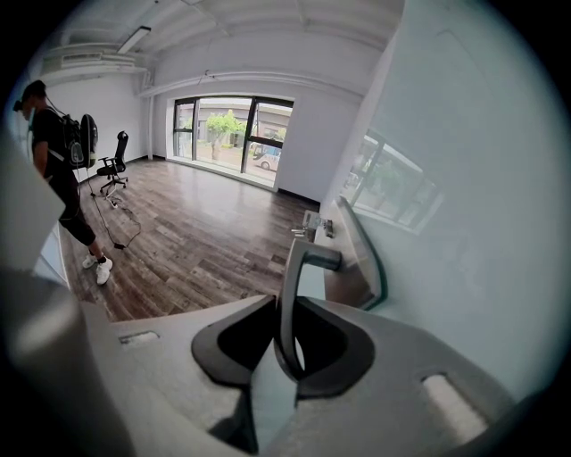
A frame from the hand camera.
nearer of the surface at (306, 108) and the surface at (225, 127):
the surface at (306, 108)
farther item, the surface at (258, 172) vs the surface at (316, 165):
the surface at (258, 172)
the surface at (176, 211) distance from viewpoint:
1.58m
